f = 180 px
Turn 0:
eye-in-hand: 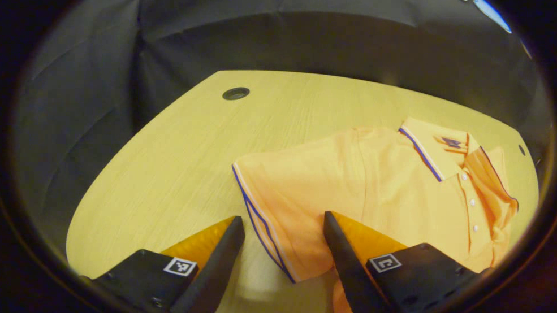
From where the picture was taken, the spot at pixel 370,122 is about 0.260 metres away.
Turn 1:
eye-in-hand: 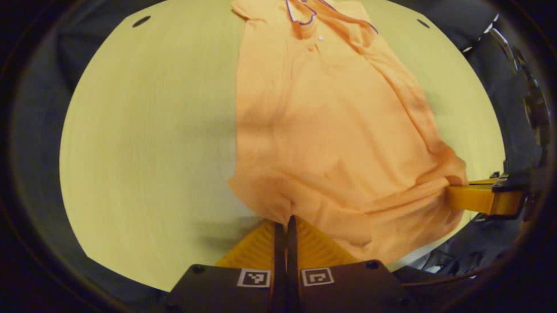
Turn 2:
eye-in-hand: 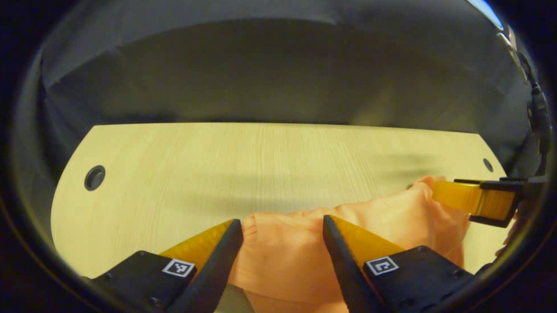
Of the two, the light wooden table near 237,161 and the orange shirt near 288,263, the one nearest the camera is the orange shirt.
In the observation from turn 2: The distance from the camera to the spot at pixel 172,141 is 0.310 metres.
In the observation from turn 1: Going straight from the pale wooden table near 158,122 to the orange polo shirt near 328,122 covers 0.206 metres.
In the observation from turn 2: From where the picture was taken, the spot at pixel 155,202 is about 0.223 metres away.
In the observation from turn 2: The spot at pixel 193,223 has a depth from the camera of 0.212 metres.
